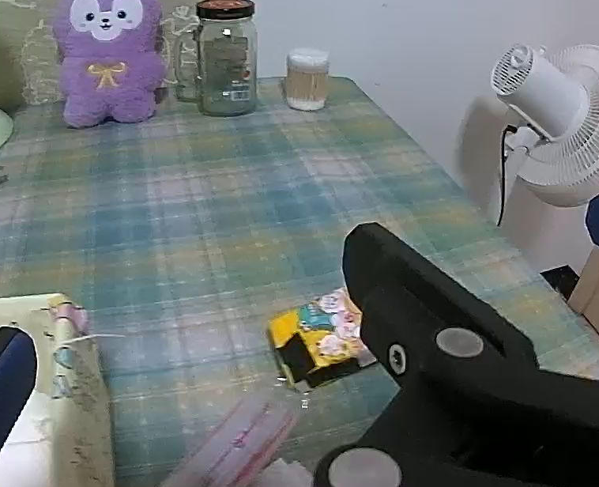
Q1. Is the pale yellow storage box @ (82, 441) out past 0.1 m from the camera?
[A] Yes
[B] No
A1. A

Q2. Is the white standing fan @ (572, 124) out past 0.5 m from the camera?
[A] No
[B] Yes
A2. B

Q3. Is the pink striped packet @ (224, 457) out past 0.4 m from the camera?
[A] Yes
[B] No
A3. B

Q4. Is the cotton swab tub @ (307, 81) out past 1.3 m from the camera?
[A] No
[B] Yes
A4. A

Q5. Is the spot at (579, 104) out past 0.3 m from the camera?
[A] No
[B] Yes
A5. B

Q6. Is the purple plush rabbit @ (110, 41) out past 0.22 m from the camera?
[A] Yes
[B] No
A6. A

